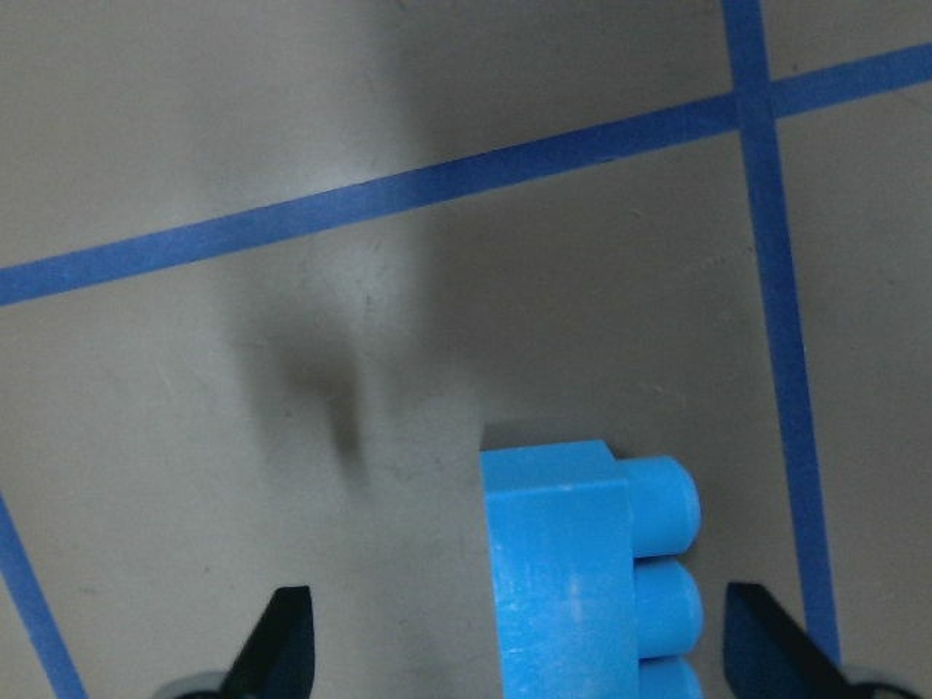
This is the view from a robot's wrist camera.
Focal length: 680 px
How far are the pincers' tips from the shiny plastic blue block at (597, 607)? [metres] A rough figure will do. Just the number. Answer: 0.03
